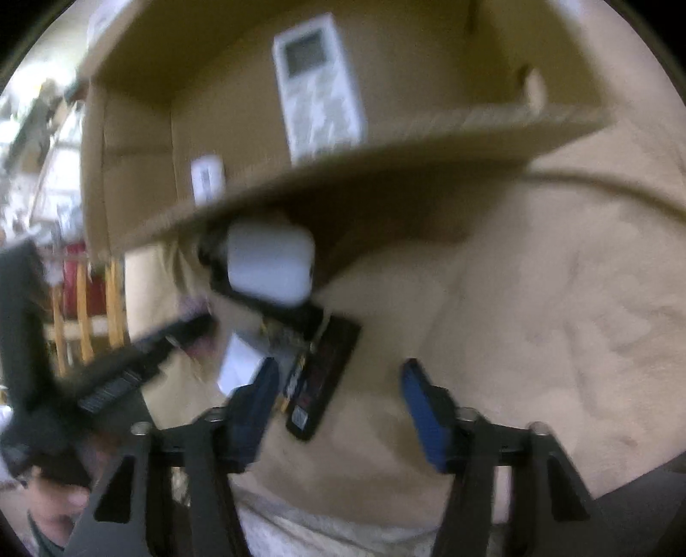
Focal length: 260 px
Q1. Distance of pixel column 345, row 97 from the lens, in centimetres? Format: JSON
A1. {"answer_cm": 11.0}

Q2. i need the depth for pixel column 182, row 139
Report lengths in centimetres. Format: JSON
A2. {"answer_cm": 18.0}

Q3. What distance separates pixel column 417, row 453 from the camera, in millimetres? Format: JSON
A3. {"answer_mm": 123}

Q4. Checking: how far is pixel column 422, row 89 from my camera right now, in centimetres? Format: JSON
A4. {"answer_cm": 10.8}

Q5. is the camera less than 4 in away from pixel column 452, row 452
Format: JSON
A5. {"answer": true}

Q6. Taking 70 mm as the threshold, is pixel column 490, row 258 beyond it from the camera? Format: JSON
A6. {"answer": true}

